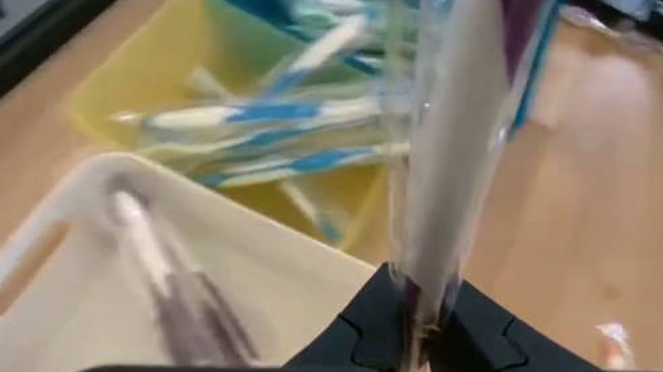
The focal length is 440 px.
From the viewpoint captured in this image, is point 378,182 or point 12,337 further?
point 378,182

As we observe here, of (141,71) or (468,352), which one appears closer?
(468,352)

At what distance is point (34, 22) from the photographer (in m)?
0.34

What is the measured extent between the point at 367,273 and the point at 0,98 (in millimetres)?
295

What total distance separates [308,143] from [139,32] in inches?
5.04

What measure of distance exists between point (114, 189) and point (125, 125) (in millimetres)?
58

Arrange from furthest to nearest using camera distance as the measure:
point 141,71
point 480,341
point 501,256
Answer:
point 501,256 > point 141,71 > point 480,341

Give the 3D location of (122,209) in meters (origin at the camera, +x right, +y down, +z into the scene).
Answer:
(-0.107, 0.012, 0.232)

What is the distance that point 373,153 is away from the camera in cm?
27.3

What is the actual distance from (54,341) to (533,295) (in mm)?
319

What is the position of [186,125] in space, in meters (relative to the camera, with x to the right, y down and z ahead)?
(-0.087, -0.037, 0.275)

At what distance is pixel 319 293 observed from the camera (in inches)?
10.48

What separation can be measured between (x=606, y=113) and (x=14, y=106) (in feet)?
1.62

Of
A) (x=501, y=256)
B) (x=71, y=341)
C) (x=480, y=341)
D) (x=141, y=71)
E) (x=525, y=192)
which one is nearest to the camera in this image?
(x=480, y=341)

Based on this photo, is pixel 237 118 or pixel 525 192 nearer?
pixel 237 118

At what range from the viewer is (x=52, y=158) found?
1.040 ft

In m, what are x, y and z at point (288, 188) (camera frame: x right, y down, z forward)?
(-0.028, 0.002, 0.299)

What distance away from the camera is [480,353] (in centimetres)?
6.0

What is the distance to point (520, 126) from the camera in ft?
1.24

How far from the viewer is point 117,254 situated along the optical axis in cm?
25.4

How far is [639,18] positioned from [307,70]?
1.254 feet

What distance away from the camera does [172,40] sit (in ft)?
1.03

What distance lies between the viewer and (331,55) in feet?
0.94
